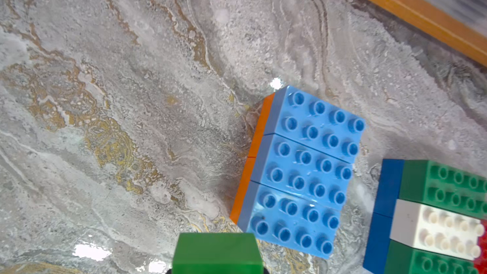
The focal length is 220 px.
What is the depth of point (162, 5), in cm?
16.6
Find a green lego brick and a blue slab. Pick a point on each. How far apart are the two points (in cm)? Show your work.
Green lego brick: at (423, 273), depth ≈ 16.9 cm
Blue slab: at (304, 119), depth ≈ 14.8 cm
Offset in the image plane ≈ 14.6 cm
Depth offset = 16.9 - 14.8 = 2.1 cm
Distance = sqrt(offset in the image plane^2 + depth offset^2) = sqrt(14.6^2 + 2.1^2) = 14.8 cm
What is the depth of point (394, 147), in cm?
21.1
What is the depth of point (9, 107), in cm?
14.6
